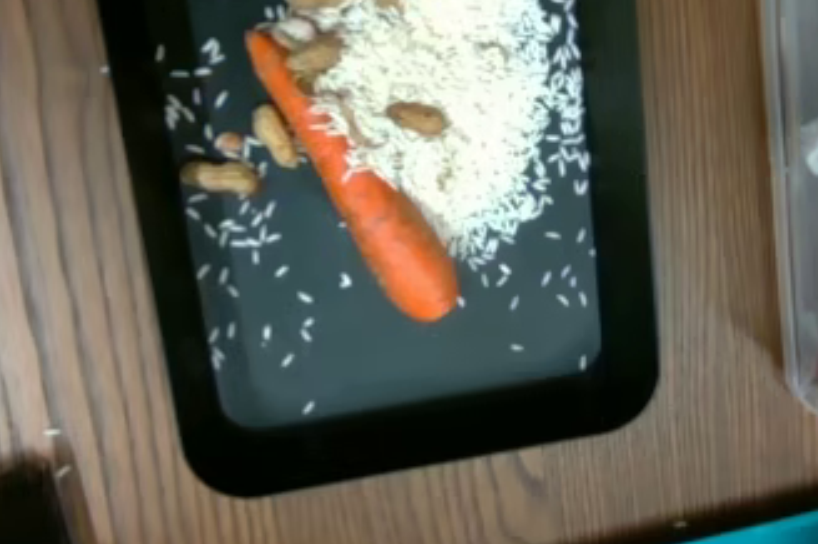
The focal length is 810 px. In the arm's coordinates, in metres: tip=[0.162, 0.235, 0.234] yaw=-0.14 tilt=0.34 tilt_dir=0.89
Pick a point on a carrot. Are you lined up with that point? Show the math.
Carrot: pixel (405, 253)
Going straight down, the gripper lands at: (336, 218)
Offset right in the picture: about 0.025 m
Offset up in the picture: about -0.011 m
Picture right, in the arm's axes = (cos(yaw), sin(yaw)) = (cos(-0.14), sin(-0.14)) = (0.990, -0.140)
Picture up, in the arm's axes = (-sin(yaw), cos(yaw)) = (0.140, 0.990)
Move = offset right * picture right + offset up * picture up = 0.025 * (0.990, -0.140) + (-0.011) * (0.140, 0.990) = (0.023, -0.014) m
Goal = tip + move = (0.162, 0.235) + (0.023, -0.014) = (0.185, 0.221) m
Distance to move = sqrt(0.023^2 + (-0.014)^2) = 0.027 m
Lined up (within 0.02 m)? 0.027 >= 0.02, so no
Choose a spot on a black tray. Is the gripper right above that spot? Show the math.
Black tray: pixel (405, 393)
Going straight down, the gripper lands at: (336, 218)
Offset right in the picture: about 0.028 m
Offset up in the picture: about -0.076 m
Picture right, in the arm's axes = (cos(yaw), sin(yaw)) = (cos(-0.14), sin(-0.14)) = (0.990, -0.140)
Picture up, in the arm's axes = (-sin(yaw), cos(yaw)) = (0.140, 0.990)
Move = offset right * picture right + offset up * picture up = 0.028 * (0.990, -0.140) + (-0.076) * (0.140, 0.990) = (0.017, -0.079) m
Goal = tip + move = (0.162, 0.235) + (0.017, -0.079) = (0.179, 0.156) m
Distance to move = sqrt(0.017^2 + (-0.079)^2) = 0.081 m
Lined up (within 0.02 m)? 0.081 >= 0.02, so no
